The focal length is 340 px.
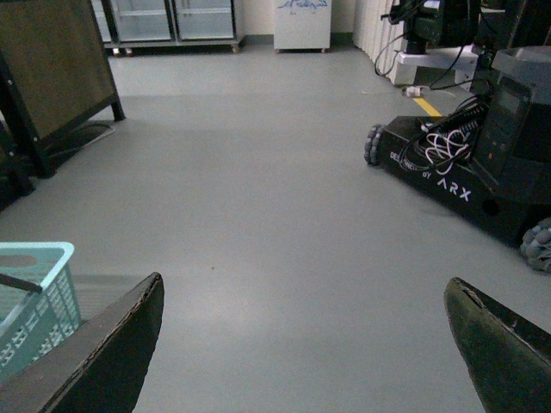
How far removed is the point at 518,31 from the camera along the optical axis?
973mm

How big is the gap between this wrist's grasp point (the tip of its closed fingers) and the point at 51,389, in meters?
0.063

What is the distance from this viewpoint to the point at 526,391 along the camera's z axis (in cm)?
7.1

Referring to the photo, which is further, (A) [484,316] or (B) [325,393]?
(B) [325,393]

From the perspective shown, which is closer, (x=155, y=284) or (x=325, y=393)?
(x=155, y=284)

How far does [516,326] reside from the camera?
0.249 feet

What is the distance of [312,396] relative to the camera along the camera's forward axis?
598mm

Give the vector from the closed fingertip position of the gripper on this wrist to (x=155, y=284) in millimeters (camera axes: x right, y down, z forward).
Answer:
(-40, -3, -9)

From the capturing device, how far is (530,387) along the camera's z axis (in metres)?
0.070

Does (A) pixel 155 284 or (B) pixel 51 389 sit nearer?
(B) pixel 51 389

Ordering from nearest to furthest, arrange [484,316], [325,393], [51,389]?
[51,389]
[484,316]
[325,393]

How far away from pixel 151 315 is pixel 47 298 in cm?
64.7

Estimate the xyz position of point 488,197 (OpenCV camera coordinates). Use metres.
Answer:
(0.558, -0.035, 0.892)

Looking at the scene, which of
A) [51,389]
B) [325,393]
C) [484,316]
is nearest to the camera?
[51,389]

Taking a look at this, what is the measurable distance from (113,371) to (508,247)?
105.4cm

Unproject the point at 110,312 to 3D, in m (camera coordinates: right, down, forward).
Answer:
(-0.038, 0.024, 0.079)

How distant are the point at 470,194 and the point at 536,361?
999 millimetres

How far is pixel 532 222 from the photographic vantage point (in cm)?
83.8

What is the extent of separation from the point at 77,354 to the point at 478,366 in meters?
0.092

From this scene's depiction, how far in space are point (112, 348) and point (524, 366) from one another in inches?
3.43

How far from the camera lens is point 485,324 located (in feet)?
0.268

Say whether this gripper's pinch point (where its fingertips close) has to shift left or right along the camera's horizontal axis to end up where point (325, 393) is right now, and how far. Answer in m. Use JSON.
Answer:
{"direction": "right", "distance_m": 0.079}

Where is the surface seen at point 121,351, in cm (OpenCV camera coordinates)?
(-3.4, 3.1, 7.6)

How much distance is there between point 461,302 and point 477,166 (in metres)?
0.865

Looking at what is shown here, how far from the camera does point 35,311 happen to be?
569 mm

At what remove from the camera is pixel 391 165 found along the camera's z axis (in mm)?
1214
